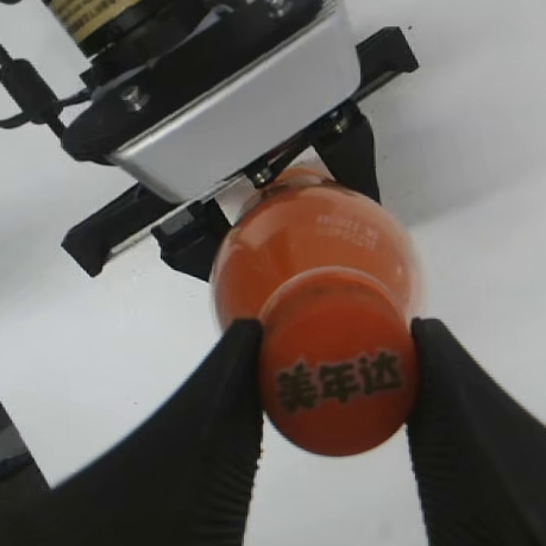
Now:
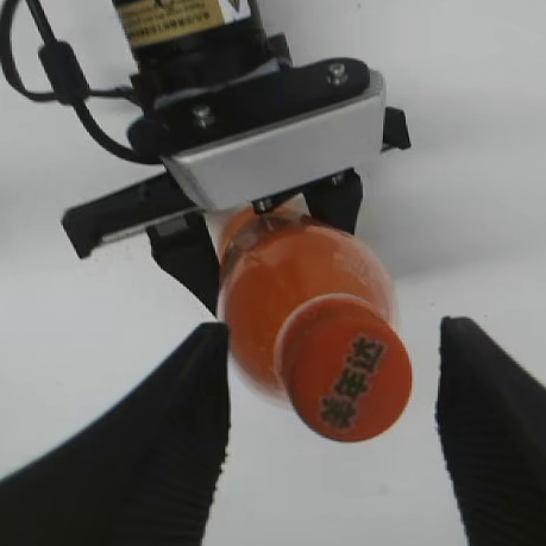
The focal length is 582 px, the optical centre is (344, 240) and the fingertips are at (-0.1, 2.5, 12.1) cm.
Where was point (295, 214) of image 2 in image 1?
[301, 177]
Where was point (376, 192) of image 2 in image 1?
[400, 125]
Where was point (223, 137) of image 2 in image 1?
[164, 116]
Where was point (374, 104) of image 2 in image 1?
[331, 26]
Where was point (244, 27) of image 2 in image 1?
out of view
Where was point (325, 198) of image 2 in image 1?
[329, 150]
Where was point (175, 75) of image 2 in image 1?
[114, 61]
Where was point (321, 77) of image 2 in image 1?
[262, 14]
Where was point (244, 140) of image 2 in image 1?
[188, 114]
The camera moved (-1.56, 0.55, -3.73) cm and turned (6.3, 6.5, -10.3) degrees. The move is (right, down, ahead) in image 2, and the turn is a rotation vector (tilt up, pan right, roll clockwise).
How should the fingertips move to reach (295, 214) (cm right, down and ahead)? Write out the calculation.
In image 1: (301, 177)
Lens distortion: small
Without the rotation = (301, 177) rotated by (-6.3, -6.5, 10.3) degrees = (241, 228)
Shift in x = 241 - 295 = -54 px
Pixels from centre = 241 - 344 = -103 px
Depth = (focal length × move right - pixels from centre × move ahead) / shift = (582 × (-1.56) - (-103) × (-3.73)) / (-54) = (-907.92 - 384.19) / (-54) = -1292.11 / (-54) = 23.9 cm
Right of the camera = (x - centre x) × depth / focal length = (295 - 344) × 23.9 / 582 = -2.0 cm
Down from the camera = (y - centre y) × depth / focal length = (214 - 240) × 23.9 / 582 = -1.1 cm
Offset = (right, down, depth) - fingertips = (-2.0, -1.1, 23.9) - (-0.1, 2.5, 12.1) = (-1.9, -3.6, 11.8) cm
If I closed now, would that point be between the fingertips? no
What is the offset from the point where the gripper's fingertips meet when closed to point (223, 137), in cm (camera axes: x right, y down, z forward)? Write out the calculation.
In image 1: (164, 116)
Lens distortion: small
Without the rotation = (164, 116) rotated by (-6.3, -6.5, 10.3) degrees = (114, 141)
Shift in x = 114 - 223 = -109 px
Pixels from centre = 114 - 344 = -230 px
Depth = (focal length × move right - pixels from centre × move ahead) / shift = (582 × (-1.56) - (-230) × (-3.73)) / (-109) = (-907.92 - 857.9) / (-109) = -1765.82 / (-109) = 16.2 cm
Right of the camera = (x - centre x) × depth / focal length = (223 - 344) × 16.2 / 582 = -3.4 cm
Down from the camera = (y - centre y) × depth / focal length = (137 - 240) × 16.2 / 582 = -2.9 cm
Offset = (right, down, depth) - fingertips = (-3.4, -2.9, 16.2) - (-0.1, 2.5, 12.1) = (-3.3, -5.4, 4.1) cm
If I closed now, would that point be between the fingertips? no
